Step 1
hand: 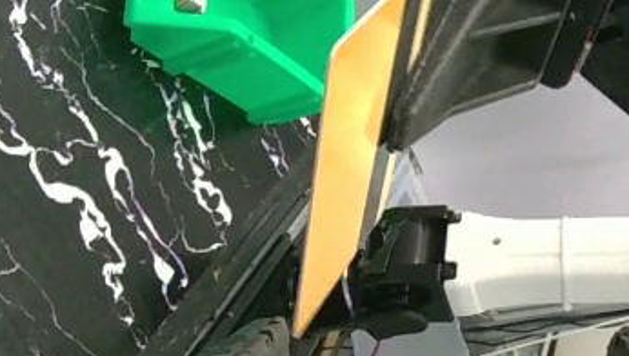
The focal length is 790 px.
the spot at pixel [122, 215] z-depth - 52.3cm
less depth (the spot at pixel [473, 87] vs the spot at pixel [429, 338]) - the spot at pixel [473, 87]
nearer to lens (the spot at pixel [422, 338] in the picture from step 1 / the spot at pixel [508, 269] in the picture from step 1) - the spot at pixel [508, 269] in the picture from step 1
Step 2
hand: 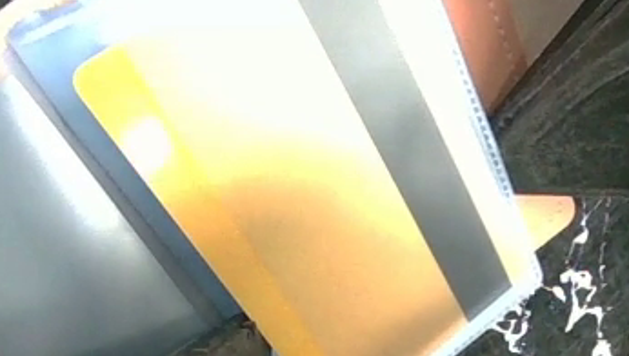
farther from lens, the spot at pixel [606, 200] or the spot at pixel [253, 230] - the spot at pixel [606, 200]
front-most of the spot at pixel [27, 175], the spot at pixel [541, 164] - the spot at pixel [27, 175]
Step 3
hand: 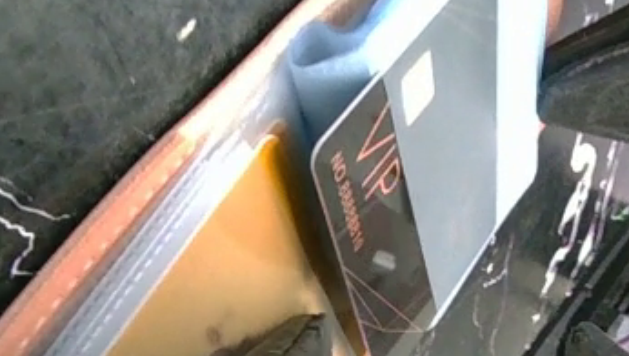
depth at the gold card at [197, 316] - 12.1cm
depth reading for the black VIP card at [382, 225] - 14.5cm
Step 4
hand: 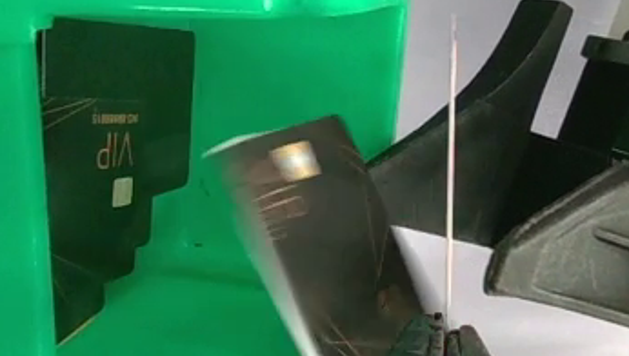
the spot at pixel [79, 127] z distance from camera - 22.3cm
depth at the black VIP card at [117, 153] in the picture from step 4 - 24.3cm
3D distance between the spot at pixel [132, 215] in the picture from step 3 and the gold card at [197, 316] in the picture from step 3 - 2.1cm
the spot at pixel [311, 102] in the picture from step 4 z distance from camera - 28.6cm
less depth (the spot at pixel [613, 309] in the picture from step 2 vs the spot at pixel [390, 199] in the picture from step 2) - the spot at pixel [390, 199] in the picture from step 2
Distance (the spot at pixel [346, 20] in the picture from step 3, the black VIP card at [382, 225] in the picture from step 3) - 3.8cm
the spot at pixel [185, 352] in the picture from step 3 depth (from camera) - 12.1cm
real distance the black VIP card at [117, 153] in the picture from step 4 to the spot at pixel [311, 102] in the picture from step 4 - 7.3cm
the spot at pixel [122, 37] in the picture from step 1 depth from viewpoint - 56.0cm
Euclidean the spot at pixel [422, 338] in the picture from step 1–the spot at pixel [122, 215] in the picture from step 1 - 41.1cm
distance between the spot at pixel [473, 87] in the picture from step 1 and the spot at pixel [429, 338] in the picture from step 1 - 65.1cm
